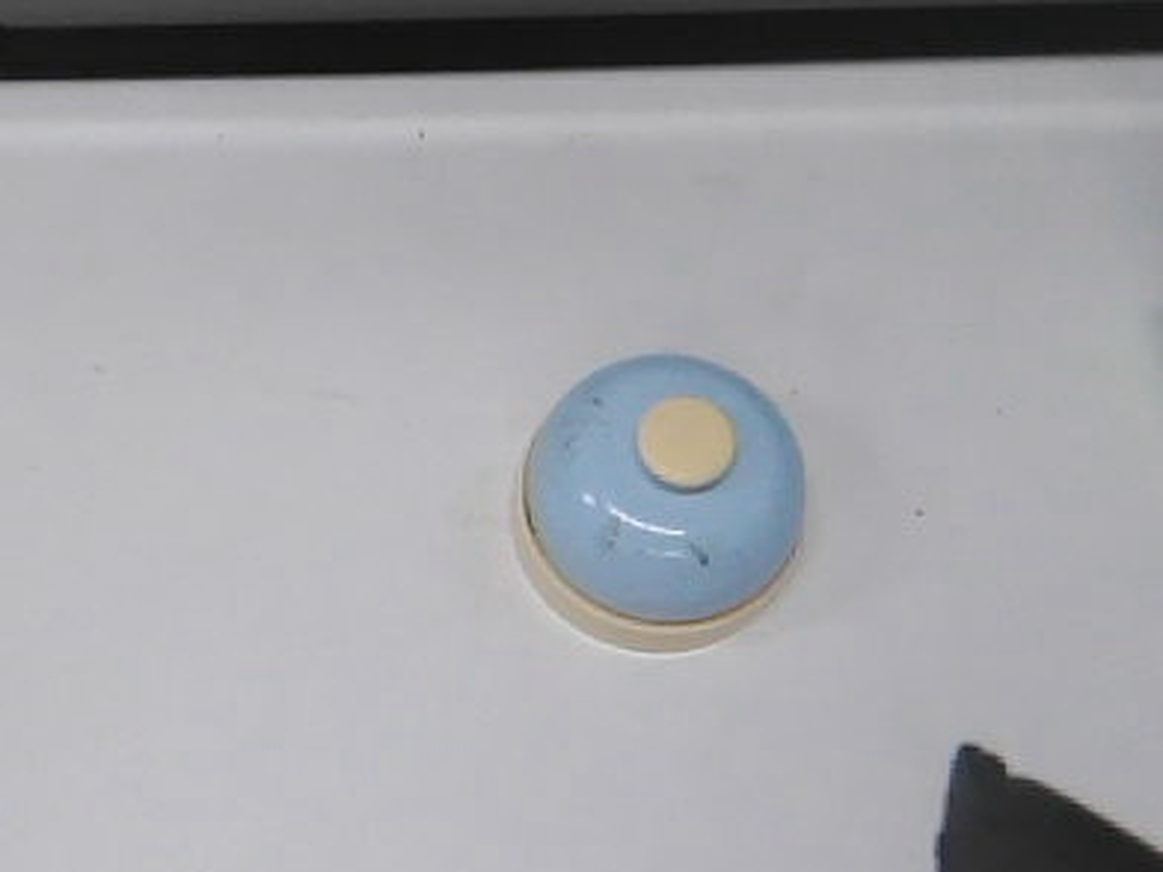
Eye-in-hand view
### Would you mind estimating how wide the cream button at (x=686, y=437) is?
1.9 centimetres.

### Let me know the depth of the cream button at (x=686, y=437).
29.1 centimetres.

